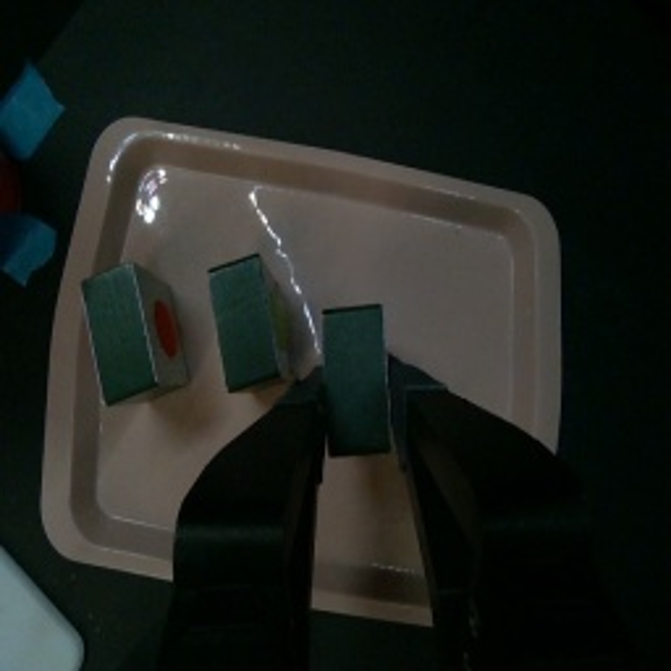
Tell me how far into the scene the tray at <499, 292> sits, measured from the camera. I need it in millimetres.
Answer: From the lens, the tray at <499, 292> is about 197 millimetres away.
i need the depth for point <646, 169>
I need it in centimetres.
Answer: Point <646, 169> has a depth from the camera of 20.7 centimetres.
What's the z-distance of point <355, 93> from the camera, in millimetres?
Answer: The depth of point <355, 93> is 202 millimetres.
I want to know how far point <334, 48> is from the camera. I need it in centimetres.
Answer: From where the picture was taken, point <334, 48> is about 20.3 centimetres away.
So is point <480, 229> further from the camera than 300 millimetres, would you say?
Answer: no
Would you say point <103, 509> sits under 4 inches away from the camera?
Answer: no
